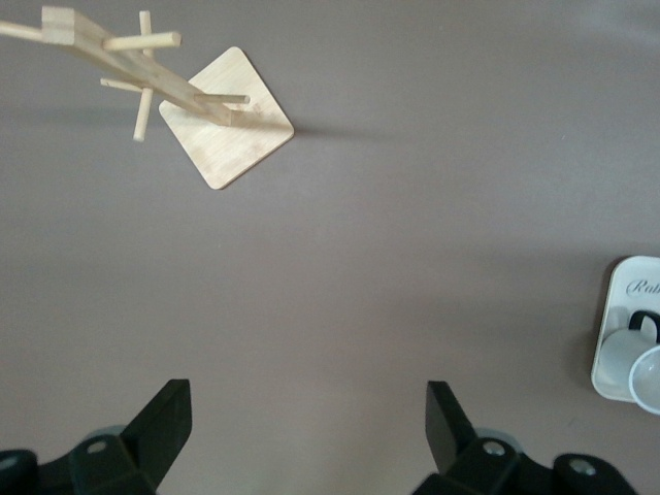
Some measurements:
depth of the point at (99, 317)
67.9 centimetres
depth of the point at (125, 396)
69.3 centimetres
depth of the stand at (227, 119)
59.1 centimetres
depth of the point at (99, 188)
65.1 centimetres
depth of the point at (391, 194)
60.8 centimetres
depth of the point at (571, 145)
57.4 centimetres
